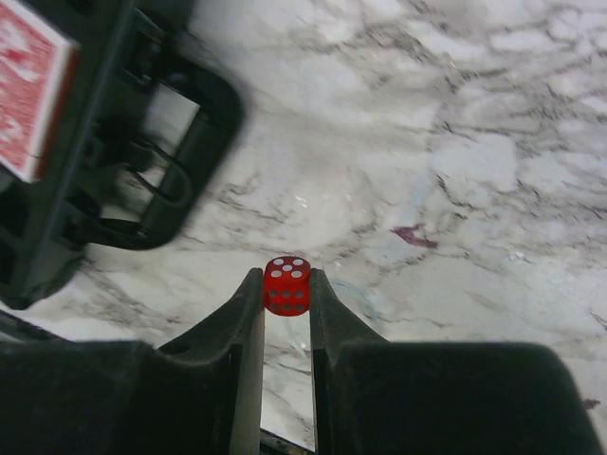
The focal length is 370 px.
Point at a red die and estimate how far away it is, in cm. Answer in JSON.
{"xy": [285, 287], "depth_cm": 13.5}
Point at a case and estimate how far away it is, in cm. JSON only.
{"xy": [44, 251], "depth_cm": 24.4}
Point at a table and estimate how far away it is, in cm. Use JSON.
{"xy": [493, 142], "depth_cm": 18.9}
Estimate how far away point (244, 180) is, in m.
0.239
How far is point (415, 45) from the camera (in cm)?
18.5
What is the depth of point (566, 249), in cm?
19.6
